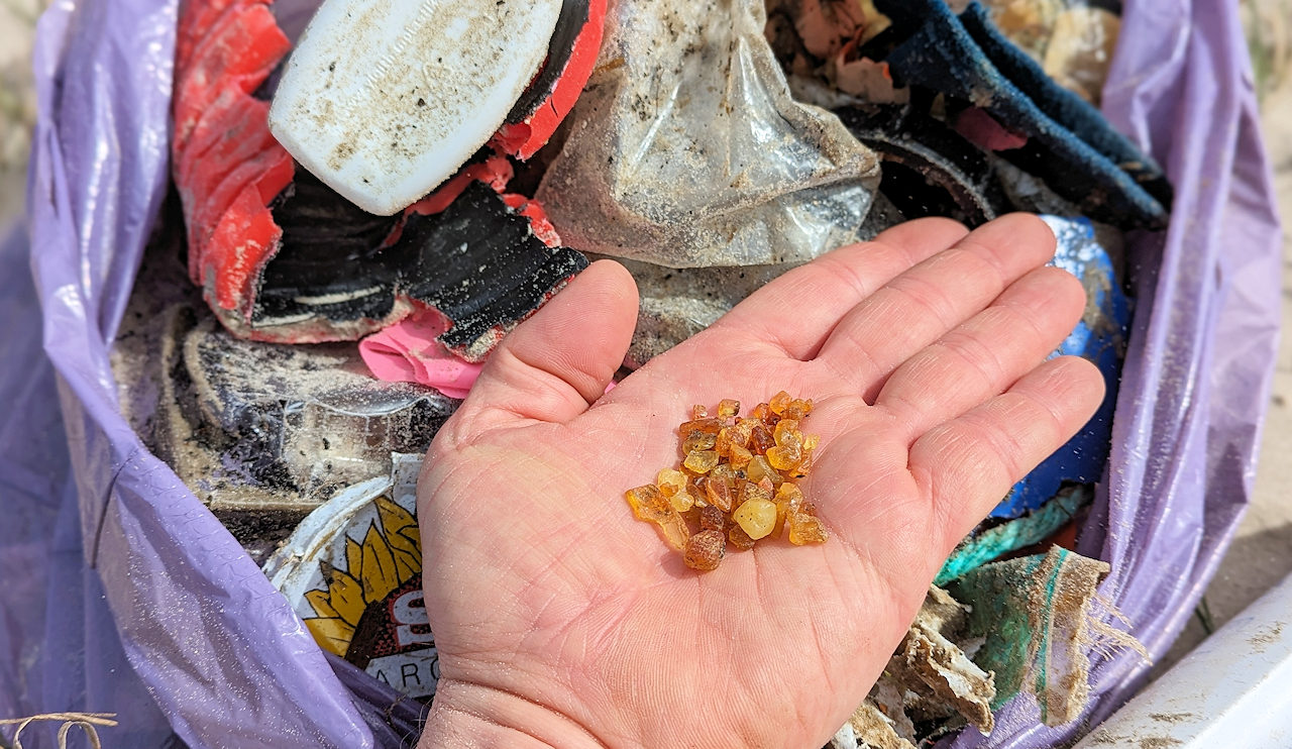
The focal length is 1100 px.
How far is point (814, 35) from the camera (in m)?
0.38
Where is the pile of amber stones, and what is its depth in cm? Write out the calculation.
Location: (735, 484)
Edges: (660, 532), (811, 411)
Size in the image = sqrt((811 - 660)**2 + (532 - 411)**2) = 193 px
Physical size ~ 4.9 cm
Depth = focal length * physical size / size in the image = 1100 * 4.9 / 193 = 27.9 cm
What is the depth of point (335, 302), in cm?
33.4
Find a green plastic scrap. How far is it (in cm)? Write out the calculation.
Location: (1037, 627)
Edges: (1020, 558), (1057, 725)
Size in the image = sqrt((1057 - 1020)**2 + (725 - 558)**2) = 171 px
Physical size ~ 4.4 cm
Depth = focal length * physical size / size in the image = 1100 * 4.4 / 171 = 28.3 cm
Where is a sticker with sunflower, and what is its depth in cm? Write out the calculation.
Location: (365, 581)
Edges: (345, 491), (395, 687)
Size in the image = sqrt((395 - 345)**2 + (687 - 491)**2) = 202 px
Physical size ~ 5.6 cm
Depth = focal length * physical size / size in the image = 1100 * 5.6 / 202 = 30.5 cm
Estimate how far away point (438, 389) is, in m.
0.33
